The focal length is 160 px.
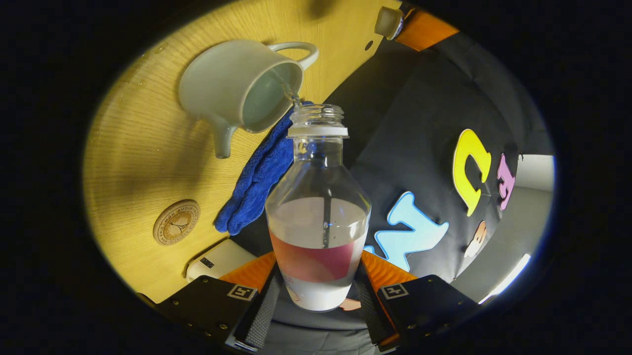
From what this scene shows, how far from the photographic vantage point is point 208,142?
0.155m

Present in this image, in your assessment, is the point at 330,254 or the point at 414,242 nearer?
the point at 330,254

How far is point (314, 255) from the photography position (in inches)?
3.08

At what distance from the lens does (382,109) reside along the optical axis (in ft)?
1.279

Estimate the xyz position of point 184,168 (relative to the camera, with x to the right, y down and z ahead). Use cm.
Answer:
(-15.8, -1.8, 13.7)

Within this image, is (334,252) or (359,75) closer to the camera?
(334,252)

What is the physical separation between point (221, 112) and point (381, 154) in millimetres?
398

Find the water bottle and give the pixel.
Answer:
[318, 212]

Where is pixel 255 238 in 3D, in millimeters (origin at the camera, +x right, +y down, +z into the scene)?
(-200, 208, 445)

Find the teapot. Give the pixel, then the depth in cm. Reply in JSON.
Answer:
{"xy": [242, 86], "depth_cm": 6.5}

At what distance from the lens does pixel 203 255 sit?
24.6 cm

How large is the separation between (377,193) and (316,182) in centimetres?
36.3

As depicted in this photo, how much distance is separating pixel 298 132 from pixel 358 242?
7.9 centimetres

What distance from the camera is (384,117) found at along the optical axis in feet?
1.280

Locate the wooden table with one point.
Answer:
[133,148]

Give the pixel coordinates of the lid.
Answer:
(388,22)

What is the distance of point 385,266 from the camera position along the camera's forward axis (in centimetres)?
9.7

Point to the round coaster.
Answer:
[176,222]

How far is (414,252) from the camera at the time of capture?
424mm

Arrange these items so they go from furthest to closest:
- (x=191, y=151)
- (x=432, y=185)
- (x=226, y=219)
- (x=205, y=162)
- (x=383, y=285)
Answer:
1. (x=432, y=185)
2. (x=226, y=219)
3. (x=205, y=162)
4. (x=191, y=151)
5. (x=383, y=285)

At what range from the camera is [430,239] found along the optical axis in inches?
16.39

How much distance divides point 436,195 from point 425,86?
45.1 cm

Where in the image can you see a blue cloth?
[256, 182]
